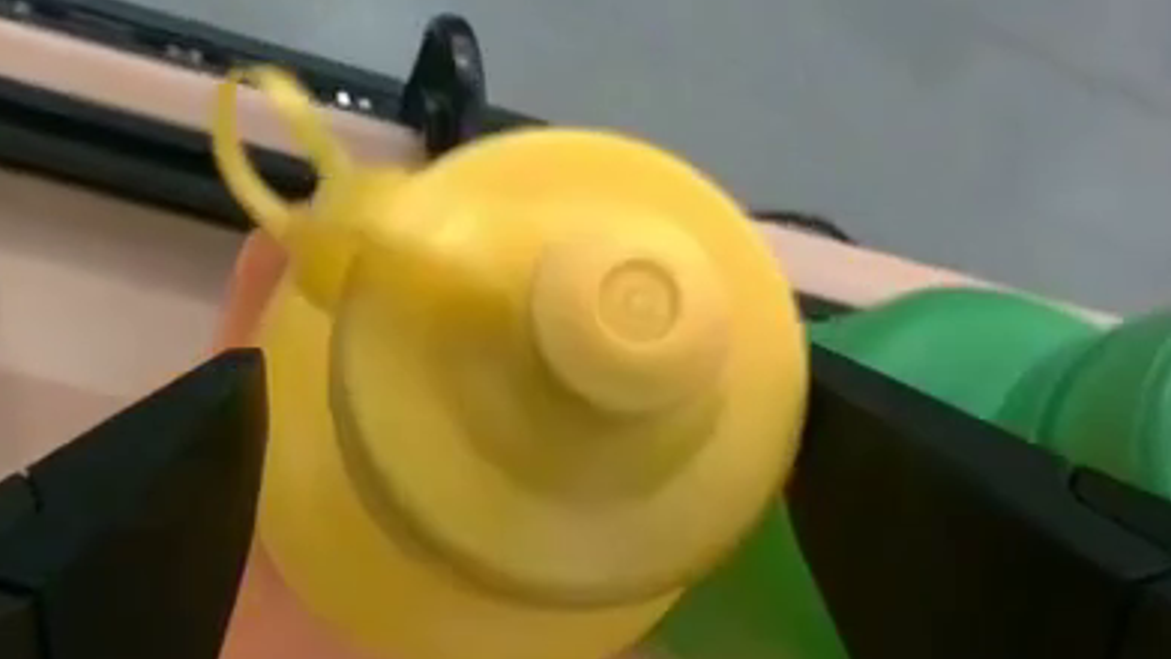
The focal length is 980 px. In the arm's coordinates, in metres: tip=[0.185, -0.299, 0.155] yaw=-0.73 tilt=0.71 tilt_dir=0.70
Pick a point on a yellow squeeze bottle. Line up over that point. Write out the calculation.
Yellow squeeze bottle: pixel (525, 405)
Where the gripper would land: (543, 399)
Error right in the image ~ -0.007 m
Error up in the image ~ -0.005 m
Image right, in the arm's axes = (cos(yaw), sin(yaw)) = (cos(-0.73), sin(-0.73)) = (0.745, -0.667)
Image up, in the arm's axes = (-sin(yaw), cos(yaw)) = (0.667, 0.745)
Move = error right * image right + error up * image up = -0.007 * (0.745, -0.667) + (-0.005) * (0.667, 0.745) = (-0.009, 0.001) m
New position = tip + move = (0.185, -0.299) + (-0.009, 0.001) = (0.176, -0.298) m
Length of the move = sqrt((-0.009)**2 + 0.001**2) = 0.009 m
Lined up to begin with (within 0.02 m)? 0.009 < 0.02, so yes
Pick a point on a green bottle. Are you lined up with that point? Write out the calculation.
Green bottle: pixel (1130, 420)
Where the gripper would land: (543, 399)
Error right in the image ~ 0.062 m
Error up in the image ~ -0.003 m
Image right, in the arm's axes = (cos(yaw), sin(yaw)) = (cos(-0.73), sin(-0.73)) = (0.745, -0.667)
Image up, in the arm's axes = (-sin(yaw), cos(yaw)) = (0.667, 0.745)
Move = error right * image right + error up * image up = 0.062 * (0.745, -0.667) + (-0.003) * (0.667, 0.745) = (0.044, -0.044) m
New position = tip + move = (0.185, -0.299) + (0.044, -0.044) = (0.229, -0.343) m
Length of the move = sqrt(0.044**2 + (-0.044)**2) = 0.062 m
Lined up (within 0.02 m)? 0.062 >= 0.02, so no
